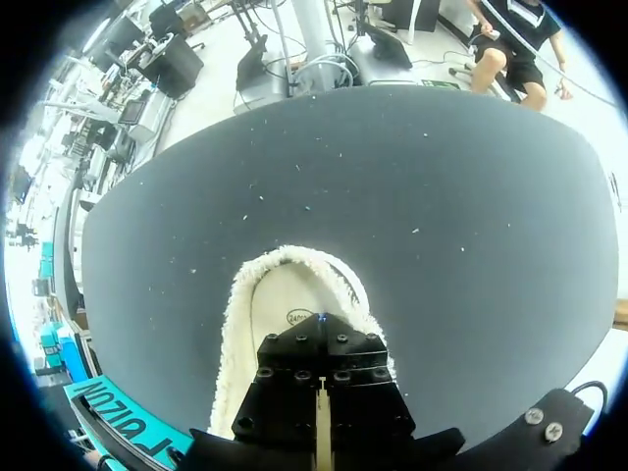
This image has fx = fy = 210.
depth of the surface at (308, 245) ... 5.9 inches
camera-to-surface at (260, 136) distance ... 7.1 inches
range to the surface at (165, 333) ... 6.6 inches
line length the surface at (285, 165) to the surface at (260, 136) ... 1.9 inches
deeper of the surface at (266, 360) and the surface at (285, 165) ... the surface at (285, 165)
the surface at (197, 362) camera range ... 6.0 inches
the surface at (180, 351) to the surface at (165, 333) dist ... 1.1 inches
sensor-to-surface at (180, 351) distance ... 6.3 inches
